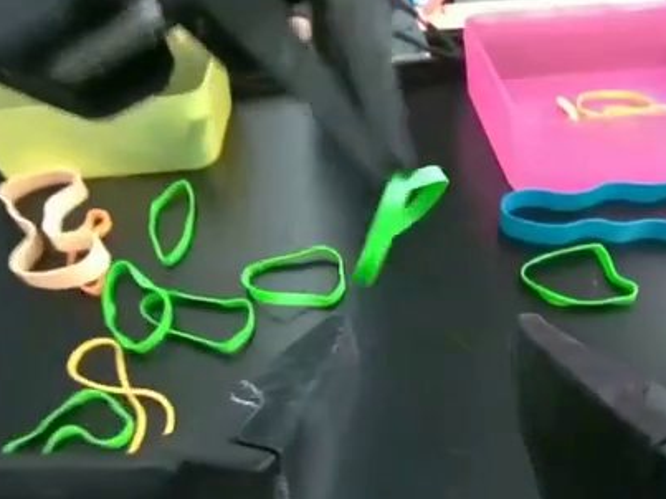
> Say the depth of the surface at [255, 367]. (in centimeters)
29.5 centimetres
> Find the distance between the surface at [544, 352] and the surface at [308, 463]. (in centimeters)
4.1 centimetres
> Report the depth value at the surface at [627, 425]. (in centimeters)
6.1 centimetres
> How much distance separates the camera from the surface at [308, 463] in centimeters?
6.9 centimetres
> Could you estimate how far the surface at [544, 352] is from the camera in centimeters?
8.3 centimetres
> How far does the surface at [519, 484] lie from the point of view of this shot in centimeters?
23.2 centimetres
